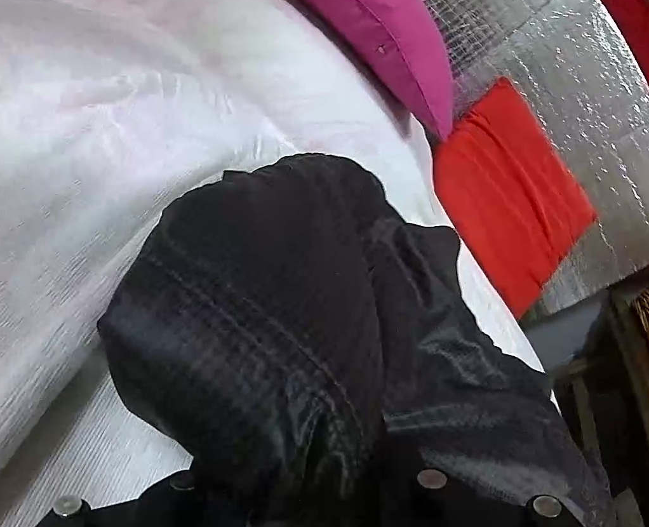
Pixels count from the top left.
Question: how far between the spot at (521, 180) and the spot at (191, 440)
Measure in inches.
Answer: about 32.4 inches

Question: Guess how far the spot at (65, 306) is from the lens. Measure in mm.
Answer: about 135 millimeters

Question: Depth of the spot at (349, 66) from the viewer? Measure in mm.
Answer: about 414 millimeters

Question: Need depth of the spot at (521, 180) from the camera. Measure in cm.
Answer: about 73.9 centimeters

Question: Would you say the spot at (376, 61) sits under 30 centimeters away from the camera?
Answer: no

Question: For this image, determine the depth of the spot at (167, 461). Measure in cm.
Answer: about 13.6 centimeters

